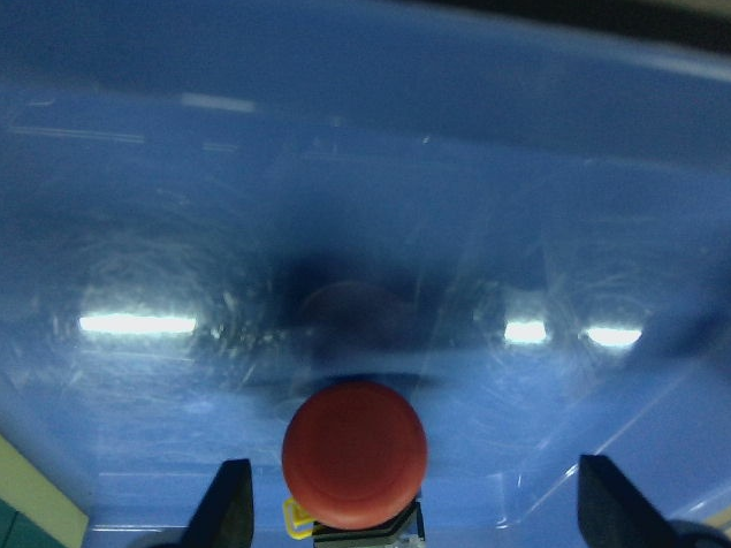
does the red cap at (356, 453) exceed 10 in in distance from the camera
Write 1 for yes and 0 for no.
0
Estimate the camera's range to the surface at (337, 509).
Maybe 5 in.
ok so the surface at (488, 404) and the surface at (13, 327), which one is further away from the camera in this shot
It would be the surface at (488, 404).
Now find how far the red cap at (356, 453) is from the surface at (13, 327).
My estimate is 3 in.
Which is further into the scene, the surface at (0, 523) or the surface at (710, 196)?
Probably the surface at (0, 523).
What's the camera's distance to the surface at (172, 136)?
The camera is 4 in from the surface at (172, 136).
